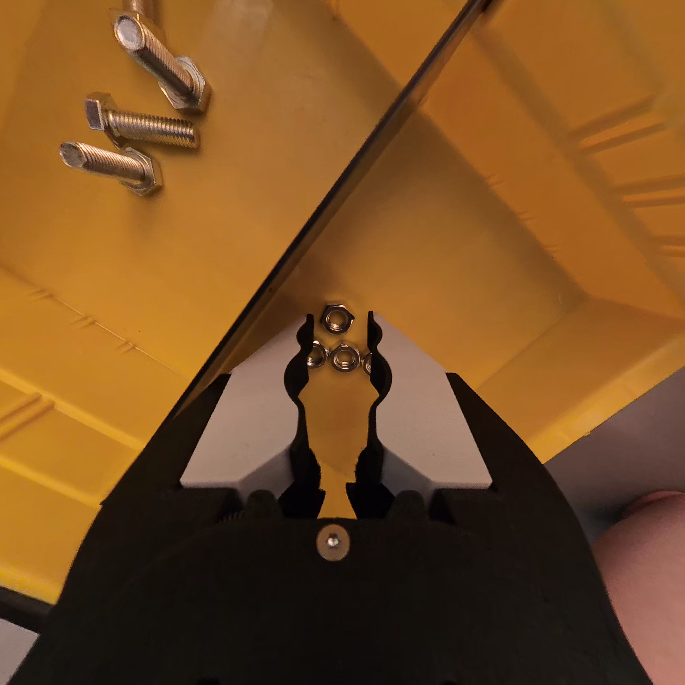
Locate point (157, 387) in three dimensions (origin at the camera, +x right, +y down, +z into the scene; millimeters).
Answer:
(-101, 25, 156)

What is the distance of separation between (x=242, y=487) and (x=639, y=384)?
16.0cm

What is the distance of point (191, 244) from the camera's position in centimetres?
14.4

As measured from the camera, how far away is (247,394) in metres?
0.087

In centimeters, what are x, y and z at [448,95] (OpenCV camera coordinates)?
(3.9, -9.1, 10.6)

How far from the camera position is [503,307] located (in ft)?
0.519

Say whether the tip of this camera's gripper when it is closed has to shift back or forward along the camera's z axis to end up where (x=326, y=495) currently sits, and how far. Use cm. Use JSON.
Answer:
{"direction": "forward", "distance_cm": 2.6}

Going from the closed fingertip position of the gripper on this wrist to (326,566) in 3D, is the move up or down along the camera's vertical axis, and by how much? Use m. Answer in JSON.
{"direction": "down", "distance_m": 0.051}

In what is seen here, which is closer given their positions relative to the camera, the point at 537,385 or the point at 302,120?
the point at 302,120

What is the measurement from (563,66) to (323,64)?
9.1cm

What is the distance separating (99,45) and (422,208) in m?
0.149

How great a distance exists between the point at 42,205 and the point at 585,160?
223 mm

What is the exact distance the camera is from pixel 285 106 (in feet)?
0.407

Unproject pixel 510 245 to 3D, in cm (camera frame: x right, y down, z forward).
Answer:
(8.5, -4.9, 14.6)

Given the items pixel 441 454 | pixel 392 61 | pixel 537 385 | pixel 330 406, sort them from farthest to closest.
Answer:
pixel 330 406, pixel 537 385, pixel 392 61, pixel 441 454

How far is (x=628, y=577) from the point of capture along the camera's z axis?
20.0 centimetres

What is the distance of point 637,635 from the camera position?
18.7cm

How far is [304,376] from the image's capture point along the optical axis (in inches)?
4.26

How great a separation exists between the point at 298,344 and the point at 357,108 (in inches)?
4.17

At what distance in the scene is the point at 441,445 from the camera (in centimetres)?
7.1

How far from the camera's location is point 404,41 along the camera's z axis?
10.1 cm

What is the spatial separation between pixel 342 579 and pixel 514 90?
131mm

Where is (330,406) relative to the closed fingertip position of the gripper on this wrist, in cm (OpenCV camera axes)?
(-0.7, 5.4, 2.8)

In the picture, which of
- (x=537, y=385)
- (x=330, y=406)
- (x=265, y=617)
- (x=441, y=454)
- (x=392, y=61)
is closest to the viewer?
(x=265, y=617)

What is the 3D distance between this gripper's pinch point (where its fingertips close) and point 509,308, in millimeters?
93

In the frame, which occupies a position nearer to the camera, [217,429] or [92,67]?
[217,429]
